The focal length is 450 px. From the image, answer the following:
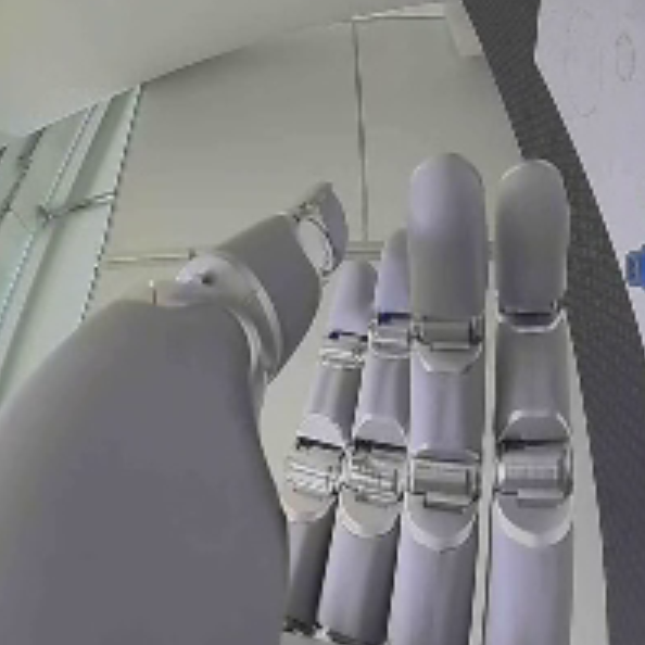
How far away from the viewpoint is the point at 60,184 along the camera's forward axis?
1941mm

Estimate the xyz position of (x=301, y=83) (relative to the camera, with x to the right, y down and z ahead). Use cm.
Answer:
(-5.4, -65.1, 144.3)

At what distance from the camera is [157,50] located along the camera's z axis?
112.3cm

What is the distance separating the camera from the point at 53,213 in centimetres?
183.0

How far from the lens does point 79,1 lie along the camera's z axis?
991 mm

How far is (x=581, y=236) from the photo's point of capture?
32.6 cm

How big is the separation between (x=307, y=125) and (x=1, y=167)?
1.380m

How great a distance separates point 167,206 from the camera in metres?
1.327

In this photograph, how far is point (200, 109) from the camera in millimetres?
1519

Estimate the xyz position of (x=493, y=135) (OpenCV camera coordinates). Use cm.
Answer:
(48.5, -41.7, 118.4)

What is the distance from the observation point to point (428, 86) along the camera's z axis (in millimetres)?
1311

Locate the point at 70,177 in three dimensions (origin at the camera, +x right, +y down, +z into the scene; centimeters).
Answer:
(-123.6, -61.4, 194.4)

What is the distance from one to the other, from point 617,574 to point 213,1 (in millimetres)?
1191

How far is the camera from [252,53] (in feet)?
5.221
